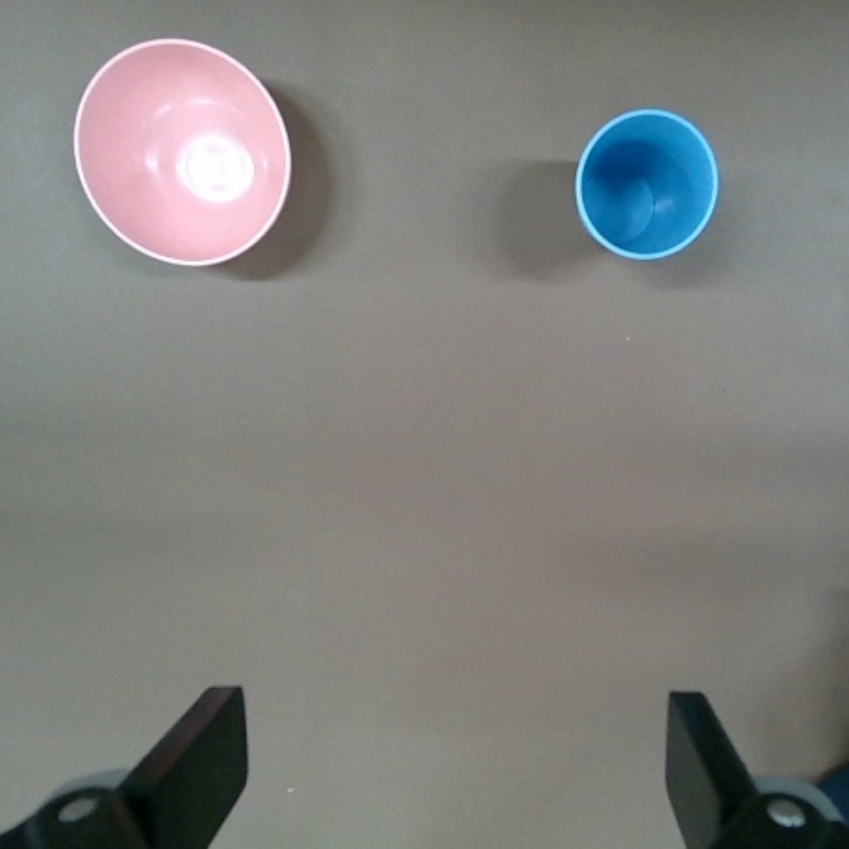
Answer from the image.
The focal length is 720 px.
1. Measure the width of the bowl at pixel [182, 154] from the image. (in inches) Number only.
5
